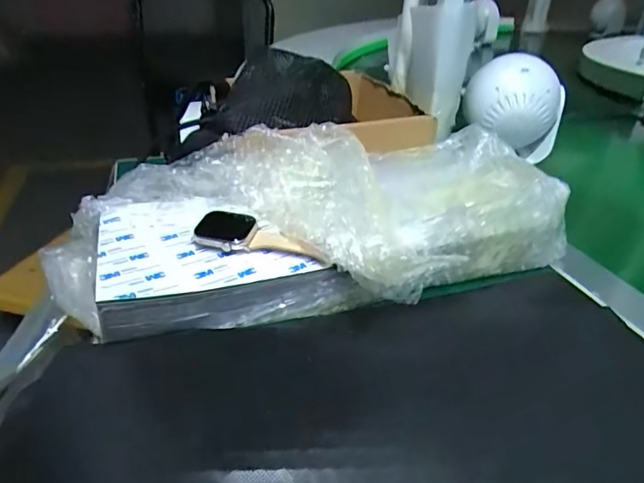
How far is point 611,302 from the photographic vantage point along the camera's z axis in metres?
0.368

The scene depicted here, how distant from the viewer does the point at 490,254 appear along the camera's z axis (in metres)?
0.358

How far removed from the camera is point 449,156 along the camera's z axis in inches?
17.76

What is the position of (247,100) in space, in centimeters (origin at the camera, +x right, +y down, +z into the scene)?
(-6.4, -12.1, 41.5)

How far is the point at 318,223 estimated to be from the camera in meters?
0.325

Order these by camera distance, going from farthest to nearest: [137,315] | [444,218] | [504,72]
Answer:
[504,72] > [444,218] > [137,315]

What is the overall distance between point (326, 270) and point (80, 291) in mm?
171

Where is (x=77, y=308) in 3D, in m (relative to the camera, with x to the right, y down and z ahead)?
(-0.168, 0.046, 0.331)

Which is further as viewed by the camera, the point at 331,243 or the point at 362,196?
the point at 362,196

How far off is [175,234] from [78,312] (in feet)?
0.274

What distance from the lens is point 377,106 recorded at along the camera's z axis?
58.9cm

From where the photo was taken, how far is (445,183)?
43.2cm

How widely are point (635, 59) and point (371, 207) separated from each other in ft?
4.029

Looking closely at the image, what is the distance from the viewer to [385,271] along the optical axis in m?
0.297

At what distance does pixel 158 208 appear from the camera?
38.1cm

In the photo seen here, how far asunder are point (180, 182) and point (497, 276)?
263 millimetres

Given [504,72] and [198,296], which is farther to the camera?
[504,72]

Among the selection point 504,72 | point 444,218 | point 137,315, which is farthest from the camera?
point 504,72

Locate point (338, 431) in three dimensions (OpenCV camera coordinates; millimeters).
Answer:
(10, 115, 292)

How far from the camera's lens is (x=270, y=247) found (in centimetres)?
34.1

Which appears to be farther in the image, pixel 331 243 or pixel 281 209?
pixel 281 209

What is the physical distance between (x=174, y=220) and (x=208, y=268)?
0.221 feet

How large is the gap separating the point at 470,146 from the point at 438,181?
4.7cm
